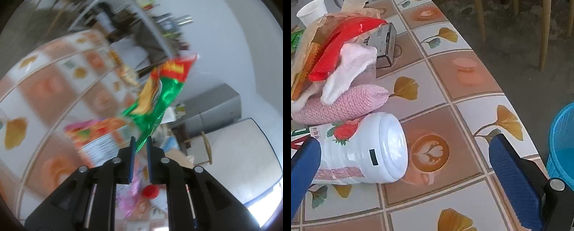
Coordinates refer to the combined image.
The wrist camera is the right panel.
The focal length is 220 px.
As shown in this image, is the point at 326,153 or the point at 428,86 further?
the point at 428,86

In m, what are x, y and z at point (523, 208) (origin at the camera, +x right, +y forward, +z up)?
(0.037, 0.080, -0.038)

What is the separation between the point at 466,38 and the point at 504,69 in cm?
31.0

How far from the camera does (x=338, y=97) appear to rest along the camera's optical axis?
0.200 metres

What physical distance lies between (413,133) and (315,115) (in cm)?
10.8

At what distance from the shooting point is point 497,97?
27.5 centimetres

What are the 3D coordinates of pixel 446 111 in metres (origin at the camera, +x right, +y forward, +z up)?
(0.017, 0.260, 0.005)

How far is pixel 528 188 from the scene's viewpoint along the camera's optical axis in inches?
3.10

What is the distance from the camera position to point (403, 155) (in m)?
0.203

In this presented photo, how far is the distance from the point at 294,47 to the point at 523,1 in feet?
4.469

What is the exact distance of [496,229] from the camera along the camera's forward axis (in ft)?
0.553

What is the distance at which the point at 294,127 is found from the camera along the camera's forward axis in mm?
295

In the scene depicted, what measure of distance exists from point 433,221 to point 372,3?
0.531 metres

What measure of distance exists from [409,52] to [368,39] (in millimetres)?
73

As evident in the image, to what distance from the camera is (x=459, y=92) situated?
10.89 inches

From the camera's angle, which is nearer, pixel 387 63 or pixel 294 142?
pixel 294 142

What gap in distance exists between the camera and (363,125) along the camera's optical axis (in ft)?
0.597

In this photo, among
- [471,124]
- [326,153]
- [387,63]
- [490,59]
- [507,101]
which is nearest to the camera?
[326,153]

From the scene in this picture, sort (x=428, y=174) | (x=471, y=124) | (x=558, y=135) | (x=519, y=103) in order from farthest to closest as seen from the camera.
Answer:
(x=519, y=103) → (x=558, y=135) → (x=471, y=124) → (x=428, y=174)

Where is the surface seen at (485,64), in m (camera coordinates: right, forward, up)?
(0.246, 0.982, 0.226)

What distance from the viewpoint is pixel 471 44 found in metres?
1.091

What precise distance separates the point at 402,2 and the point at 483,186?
0.455 metres

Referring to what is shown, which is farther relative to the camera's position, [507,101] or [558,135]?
[558,135]
